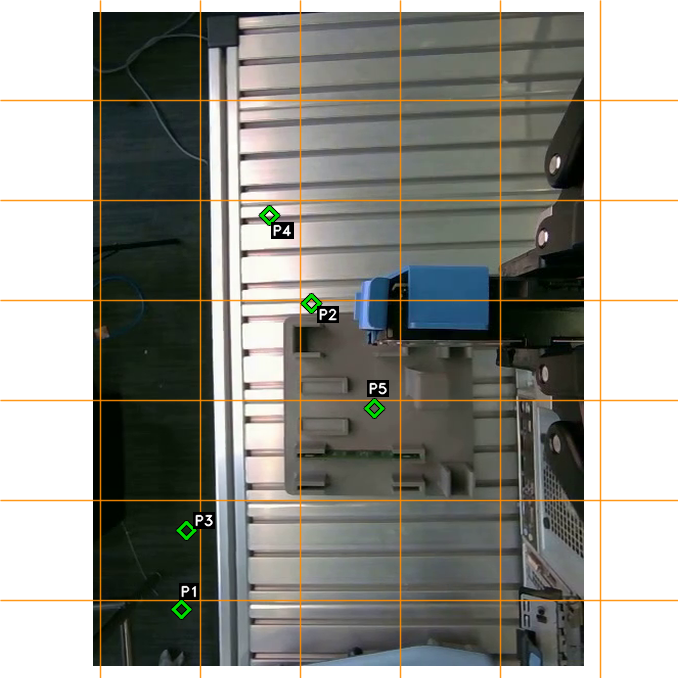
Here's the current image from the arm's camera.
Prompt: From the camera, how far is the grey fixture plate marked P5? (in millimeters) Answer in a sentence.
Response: I'd say 461 millimetres.

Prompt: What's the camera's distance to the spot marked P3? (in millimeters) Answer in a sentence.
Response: The camera is 1303 millimetres from the spot marked P3.

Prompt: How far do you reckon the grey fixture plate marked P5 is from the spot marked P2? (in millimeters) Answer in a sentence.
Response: My estimate is 143 millimetres.

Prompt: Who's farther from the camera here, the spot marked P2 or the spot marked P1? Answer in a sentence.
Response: It's the spot marked P1.

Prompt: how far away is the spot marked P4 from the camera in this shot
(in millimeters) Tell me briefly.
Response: Looks like 486 millimetres.

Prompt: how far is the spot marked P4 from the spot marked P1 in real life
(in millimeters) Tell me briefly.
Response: Somewhere around 1381 millimetres.

